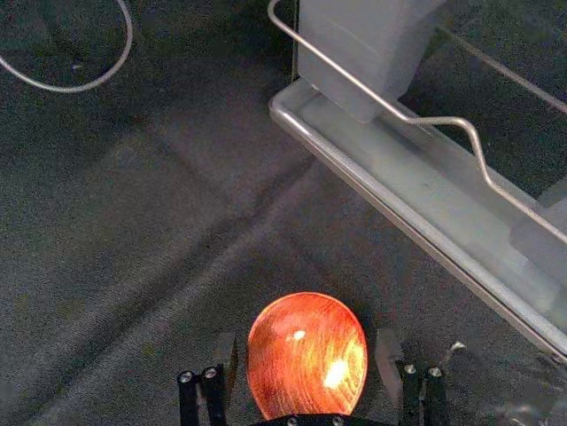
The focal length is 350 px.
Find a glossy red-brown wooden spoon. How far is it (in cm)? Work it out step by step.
Pixel: (307, 358)
Endpoints: (248, 358), (366, 350)
Apparent span = sqrt((366 - 248)^2 + (358 - 350)^2) = 118 px
Physical span ≈ 6.0 cm
Depth = focal length * physical span / apparent span = 350 * 6.0 / 118 = 17.8 cm
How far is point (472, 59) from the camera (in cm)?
28.7
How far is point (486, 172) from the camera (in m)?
0.14
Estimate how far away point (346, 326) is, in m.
0.18
